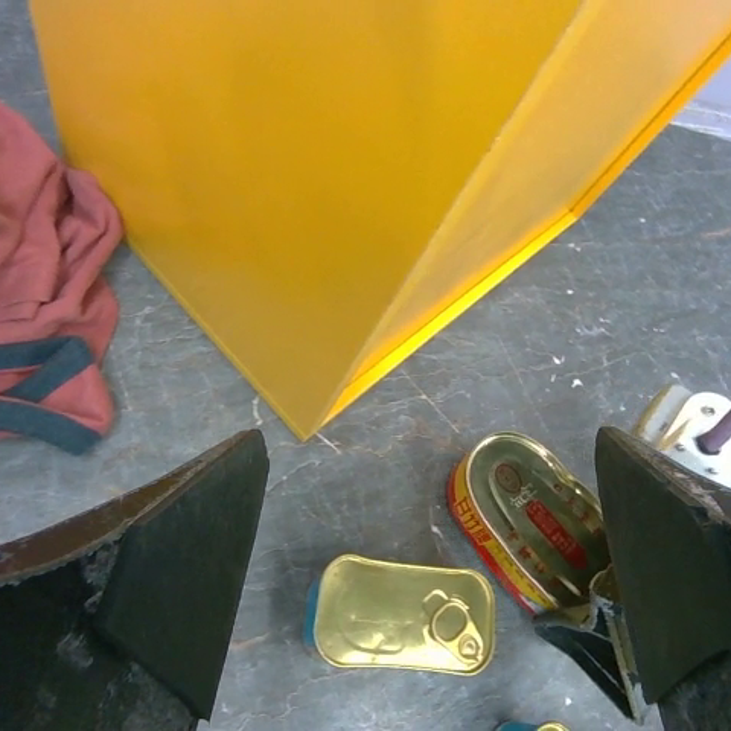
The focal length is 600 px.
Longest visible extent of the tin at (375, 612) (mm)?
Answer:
Approximately 104 mm.
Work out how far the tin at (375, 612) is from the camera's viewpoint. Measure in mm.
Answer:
Approximately 312 mm.
